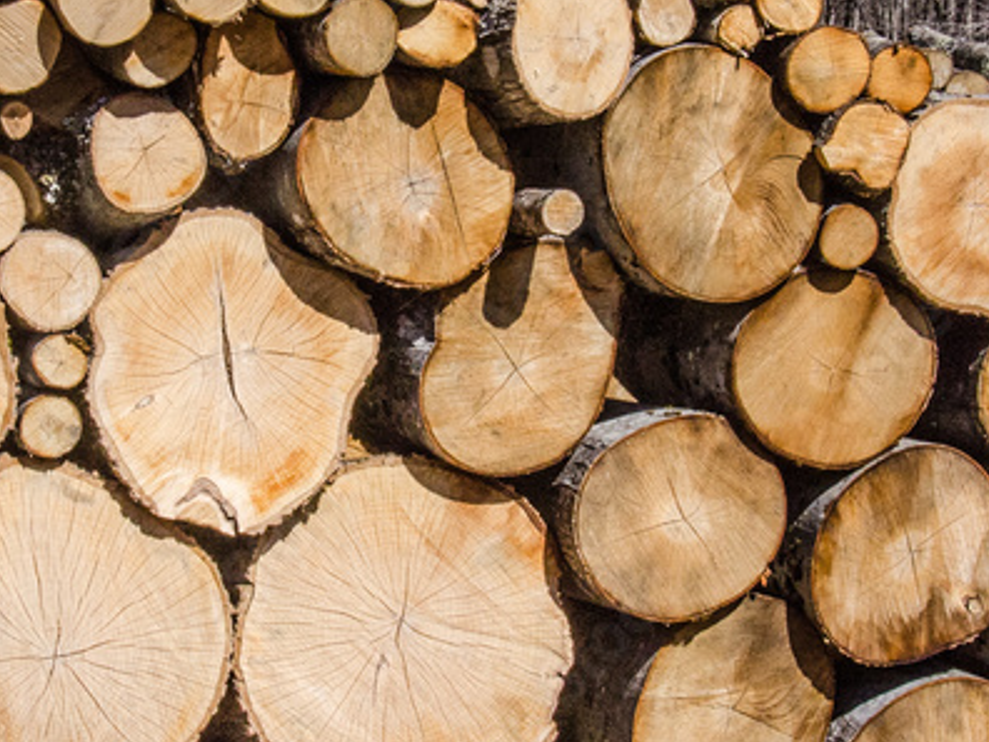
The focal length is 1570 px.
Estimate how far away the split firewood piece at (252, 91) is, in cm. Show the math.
Opposite edges: (246, 14), (245, 165)
Real span ≈ 26.9 cm
Span in pixels = √((246 − 245)² + (165 − 14)²) = 151 px
Distance from the camera = focal length × real span ÷ span in pixels = 1570 × 26.9 ÷ 151 = 279.7 cm
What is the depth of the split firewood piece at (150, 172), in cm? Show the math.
Opposite edges: (130, 91), (130, 231)
Real span ≈ 24.3 cm
Span in pixels = 231 − 91 = 140 px
Distance from the camera = focal length × real span ÷ span in pixels = 1570 × 24.3 ÷ 140 = 272.5 cm
